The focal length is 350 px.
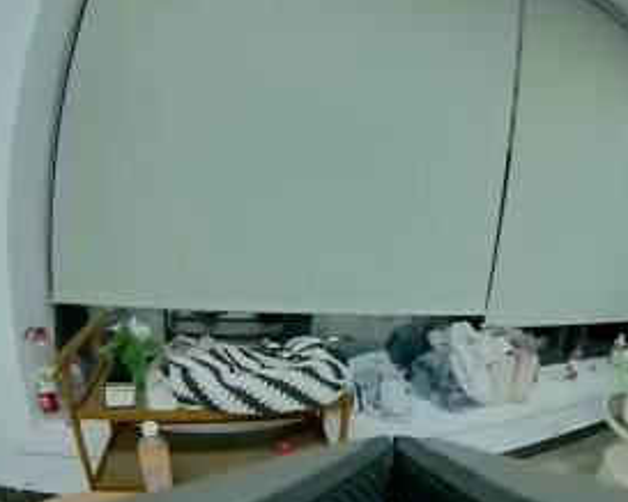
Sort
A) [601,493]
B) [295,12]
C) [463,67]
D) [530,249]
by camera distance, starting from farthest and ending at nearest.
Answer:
[530,249] → [463,67] → [295,12] → [601,493]

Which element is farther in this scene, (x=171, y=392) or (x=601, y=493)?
(x=171, y=392)

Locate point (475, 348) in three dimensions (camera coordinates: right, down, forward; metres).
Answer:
(0.674, 0.419, 1.330)

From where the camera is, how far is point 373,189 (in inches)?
50.34

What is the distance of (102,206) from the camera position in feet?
3.744

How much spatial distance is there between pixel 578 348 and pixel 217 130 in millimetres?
1951

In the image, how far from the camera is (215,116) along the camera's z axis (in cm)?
116.1

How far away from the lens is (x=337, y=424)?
1210 mm

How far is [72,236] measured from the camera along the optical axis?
1.135 meters

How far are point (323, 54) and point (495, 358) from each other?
1379 millimetres

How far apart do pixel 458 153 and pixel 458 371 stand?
3.014 ft

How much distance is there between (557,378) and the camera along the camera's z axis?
59.28 inches

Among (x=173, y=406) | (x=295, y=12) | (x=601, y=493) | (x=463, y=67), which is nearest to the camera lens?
(x=601, y=493)

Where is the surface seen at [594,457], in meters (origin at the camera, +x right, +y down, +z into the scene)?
(1.505, 1.157, 1.329)

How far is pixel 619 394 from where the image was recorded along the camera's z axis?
1151 mm

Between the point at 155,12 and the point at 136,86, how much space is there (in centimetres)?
26.8

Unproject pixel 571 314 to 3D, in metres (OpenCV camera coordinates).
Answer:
(1.401, 0.342, 1.552)

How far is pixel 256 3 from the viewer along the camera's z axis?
112.3cm

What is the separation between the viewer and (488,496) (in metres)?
0.062

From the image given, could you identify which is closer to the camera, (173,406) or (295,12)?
(173,406)

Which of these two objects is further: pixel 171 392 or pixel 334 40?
pixel 334 40

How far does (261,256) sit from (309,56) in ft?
2.395

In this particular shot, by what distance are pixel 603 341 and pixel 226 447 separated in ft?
8.021
